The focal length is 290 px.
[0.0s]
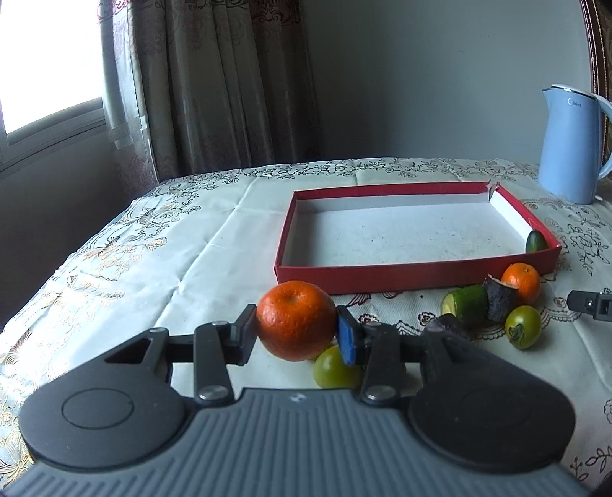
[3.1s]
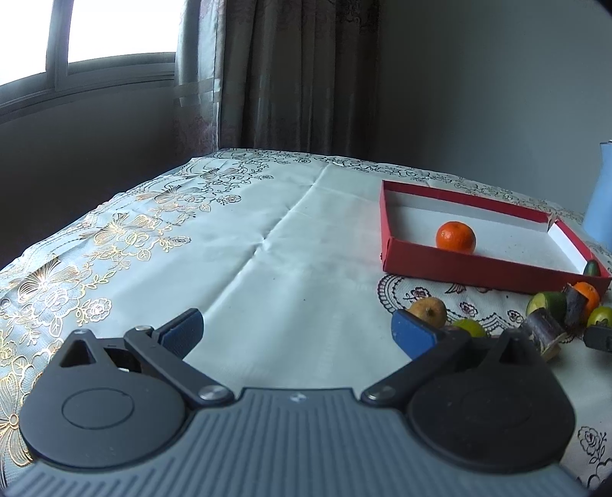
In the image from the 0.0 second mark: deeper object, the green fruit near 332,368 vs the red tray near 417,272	the red tray
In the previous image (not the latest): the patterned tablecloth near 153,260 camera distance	34.9cm
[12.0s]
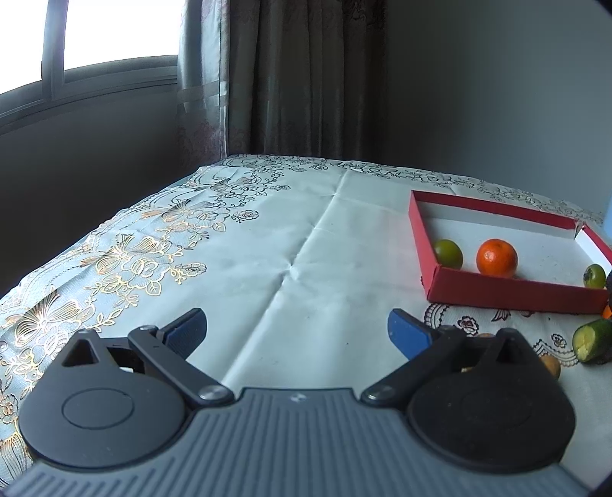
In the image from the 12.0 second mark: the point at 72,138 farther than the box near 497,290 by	32.6cm
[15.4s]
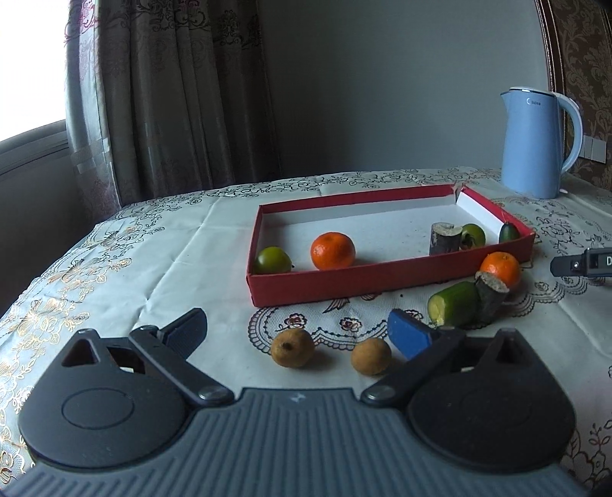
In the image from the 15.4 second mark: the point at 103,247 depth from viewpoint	41.0cm
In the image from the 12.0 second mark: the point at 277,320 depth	19.8cm
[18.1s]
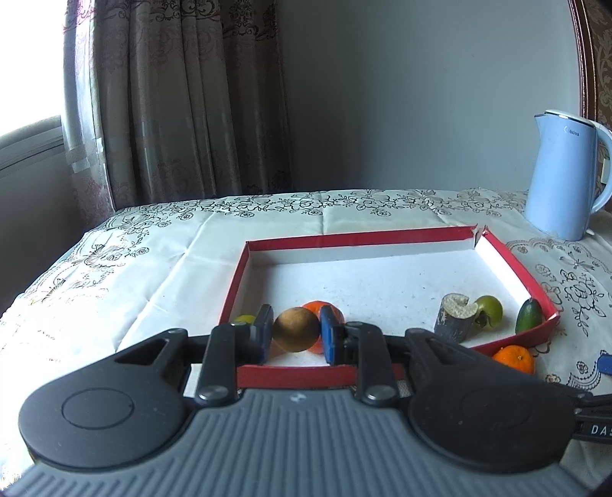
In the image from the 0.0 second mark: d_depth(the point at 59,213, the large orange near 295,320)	48.2cm
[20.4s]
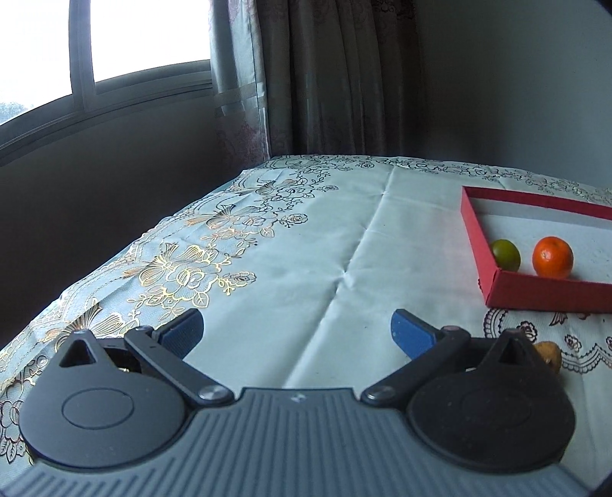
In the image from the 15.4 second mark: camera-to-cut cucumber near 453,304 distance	18.2cm
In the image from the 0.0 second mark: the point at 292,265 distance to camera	30.6cm
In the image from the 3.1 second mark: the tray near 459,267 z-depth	22.5cm
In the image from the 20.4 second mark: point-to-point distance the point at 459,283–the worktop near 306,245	15.2cm
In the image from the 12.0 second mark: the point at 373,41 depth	101.7cm
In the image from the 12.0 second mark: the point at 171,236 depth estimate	30.2cm
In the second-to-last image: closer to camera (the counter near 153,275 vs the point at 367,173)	the counter near 153,275
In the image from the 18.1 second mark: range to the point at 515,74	65.8cm
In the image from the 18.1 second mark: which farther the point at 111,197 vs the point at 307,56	the point at 307,56
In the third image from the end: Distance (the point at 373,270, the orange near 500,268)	12.0cm
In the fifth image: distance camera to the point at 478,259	32.2cm
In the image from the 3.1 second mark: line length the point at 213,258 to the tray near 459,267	22.6cm
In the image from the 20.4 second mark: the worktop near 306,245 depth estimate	28.8cm
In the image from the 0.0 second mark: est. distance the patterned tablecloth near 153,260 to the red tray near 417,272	32.1cm
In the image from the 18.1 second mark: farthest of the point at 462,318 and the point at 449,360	the point at 462,318
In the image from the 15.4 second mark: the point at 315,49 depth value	104.3cm
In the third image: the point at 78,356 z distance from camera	7.2cm
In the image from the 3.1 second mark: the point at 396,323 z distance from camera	12.8cm
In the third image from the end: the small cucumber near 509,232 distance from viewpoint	25.2cm
